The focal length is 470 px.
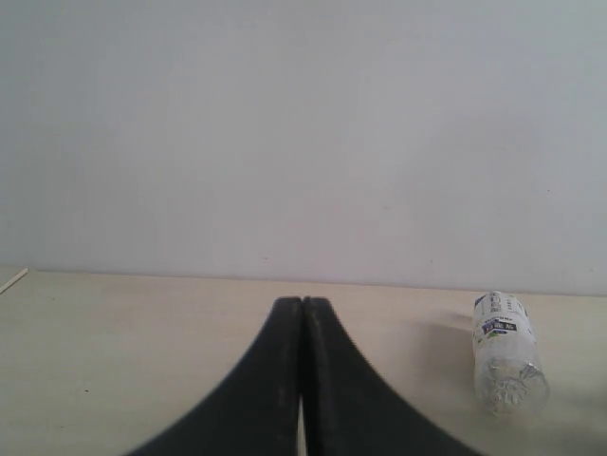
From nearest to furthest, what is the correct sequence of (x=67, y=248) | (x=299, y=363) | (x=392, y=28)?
(x=299, y=363)
(x=392, y=28)
(x=67, y=248)

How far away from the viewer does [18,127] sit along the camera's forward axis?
0.630 meters

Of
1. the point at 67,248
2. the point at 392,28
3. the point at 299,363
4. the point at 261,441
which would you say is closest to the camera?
the point at 261,441

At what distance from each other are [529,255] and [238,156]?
0.441 m

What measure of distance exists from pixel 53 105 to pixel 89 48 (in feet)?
0.310

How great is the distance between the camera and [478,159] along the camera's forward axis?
62.5 cm

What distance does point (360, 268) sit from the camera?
2.309 feet

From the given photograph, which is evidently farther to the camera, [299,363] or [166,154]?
[166,154]

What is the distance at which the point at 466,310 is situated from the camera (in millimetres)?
655

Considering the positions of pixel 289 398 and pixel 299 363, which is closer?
pixel 289 398

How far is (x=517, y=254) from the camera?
2.238ft

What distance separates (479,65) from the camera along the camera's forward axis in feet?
1.891

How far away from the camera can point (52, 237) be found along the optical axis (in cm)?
69.8

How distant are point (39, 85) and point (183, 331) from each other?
36.3cm

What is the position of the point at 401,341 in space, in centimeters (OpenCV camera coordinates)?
(12.2, 16.4, 57.2)

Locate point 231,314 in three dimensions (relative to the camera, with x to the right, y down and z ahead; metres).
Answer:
(-0.092, 0.142, 0.616)

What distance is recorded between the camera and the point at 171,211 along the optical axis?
2.206ft

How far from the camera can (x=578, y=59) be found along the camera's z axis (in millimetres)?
572

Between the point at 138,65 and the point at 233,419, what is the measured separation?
593 mm

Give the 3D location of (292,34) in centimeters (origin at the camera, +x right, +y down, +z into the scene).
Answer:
(-1.1, -20.7, 56.5)

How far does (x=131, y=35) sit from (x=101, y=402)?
41.3 centimetres

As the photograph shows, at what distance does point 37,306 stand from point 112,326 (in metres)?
0.120

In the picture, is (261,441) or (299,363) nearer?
(261,441)
